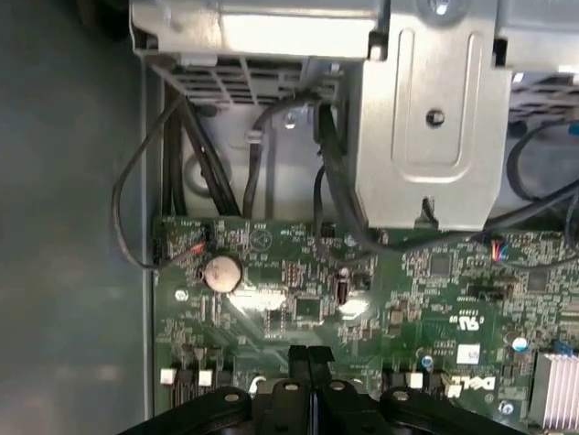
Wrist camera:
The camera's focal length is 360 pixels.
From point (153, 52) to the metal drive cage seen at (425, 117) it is 9.2cm.
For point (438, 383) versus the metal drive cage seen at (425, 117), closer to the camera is the metal drive cage seen at (425, 117).
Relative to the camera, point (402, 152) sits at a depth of 11.8cm.
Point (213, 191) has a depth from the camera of 21.1cm.
